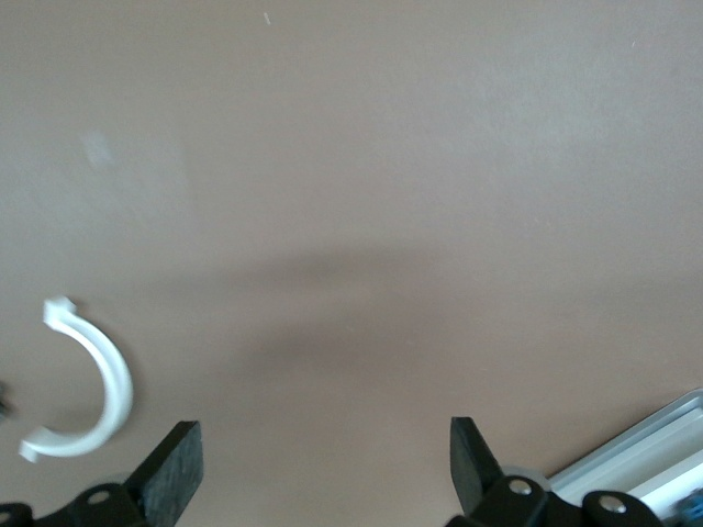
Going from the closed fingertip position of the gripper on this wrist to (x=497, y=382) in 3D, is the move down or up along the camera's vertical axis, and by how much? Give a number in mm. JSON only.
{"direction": "down", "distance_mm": 55}

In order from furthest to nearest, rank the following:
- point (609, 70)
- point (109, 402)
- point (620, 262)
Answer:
1. point (109, 402)
2. point (620, 262)
3. point (609, 70)

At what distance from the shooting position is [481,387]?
43.6cm

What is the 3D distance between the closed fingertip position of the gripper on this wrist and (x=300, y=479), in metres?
0.363

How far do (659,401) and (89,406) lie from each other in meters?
0.614

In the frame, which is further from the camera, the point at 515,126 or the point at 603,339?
the point at 603,339

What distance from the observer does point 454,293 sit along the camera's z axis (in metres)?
0.421

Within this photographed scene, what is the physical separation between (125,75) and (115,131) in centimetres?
5.5

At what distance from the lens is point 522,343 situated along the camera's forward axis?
0.423 meters

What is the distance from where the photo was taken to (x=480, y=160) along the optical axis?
0.395 metres

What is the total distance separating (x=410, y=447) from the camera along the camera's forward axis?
0.457 m

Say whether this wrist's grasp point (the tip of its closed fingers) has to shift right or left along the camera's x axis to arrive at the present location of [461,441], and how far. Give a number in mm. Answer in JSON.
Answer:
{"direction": "right", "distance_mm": 43}

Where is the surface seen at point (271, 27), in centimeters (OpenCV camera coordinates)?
(-7.7, -22.3, 39.2)

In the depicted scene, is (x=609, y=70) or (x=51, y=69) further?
(x=51, y=69)

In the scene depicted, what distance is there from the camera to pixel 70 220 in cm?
44.7

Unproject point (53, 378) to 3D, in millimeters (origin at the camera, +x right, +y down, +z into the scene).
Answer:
(-347, 127, 485)

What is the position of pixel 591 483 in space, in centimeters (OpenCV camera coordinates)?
(23.5, 21.4, 41.8)

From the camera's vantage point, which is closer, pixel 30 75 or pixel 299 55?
pixel 299 55

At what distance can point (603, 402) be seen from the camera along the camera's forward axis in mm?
426

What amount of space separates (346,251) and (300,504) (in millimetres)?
298

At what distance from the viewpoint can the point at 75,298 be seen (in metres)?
0.463

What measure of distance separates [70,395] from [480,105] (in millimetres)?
542

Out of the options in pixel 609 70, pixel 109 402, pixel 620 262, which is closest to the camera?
pixel 609 70

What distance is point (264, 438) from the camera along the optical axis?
0.473 m

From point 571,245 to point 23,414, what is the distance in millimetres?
634

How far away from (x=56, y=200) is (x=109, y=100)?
12.1 centimetres

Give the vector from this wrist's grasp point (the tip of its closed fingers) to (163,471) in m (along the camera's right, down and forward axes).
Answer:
(-0.044, -0.004, -0.044)
